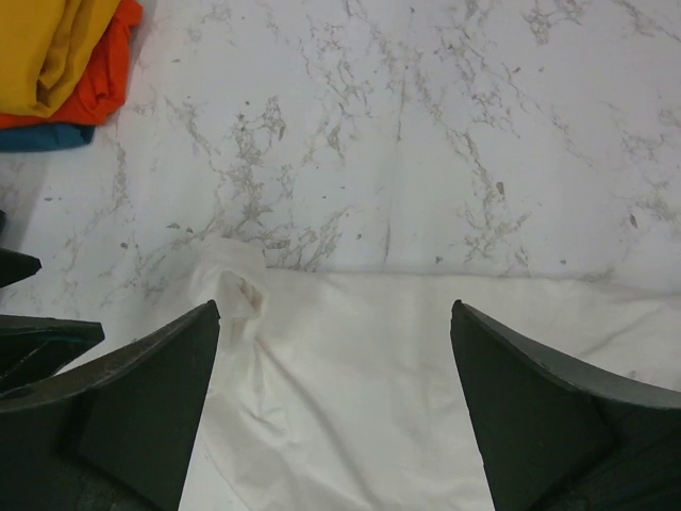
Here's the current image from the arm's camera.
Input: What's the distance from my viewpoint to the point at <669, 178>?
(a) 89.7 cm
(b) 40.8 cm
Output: b
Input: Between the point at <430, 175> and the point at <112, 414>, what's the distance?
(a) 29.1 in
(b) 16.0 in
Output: b
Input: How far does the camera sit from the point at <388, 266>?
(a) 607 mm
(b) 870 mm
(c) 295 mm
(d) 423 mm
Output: d
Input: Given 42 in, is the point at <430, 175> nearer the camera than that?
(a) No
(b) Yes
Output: b
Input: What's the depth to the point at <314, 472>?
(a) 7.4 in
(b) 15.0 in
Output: b
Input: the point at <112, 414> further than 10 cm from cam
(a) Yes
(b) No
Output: b
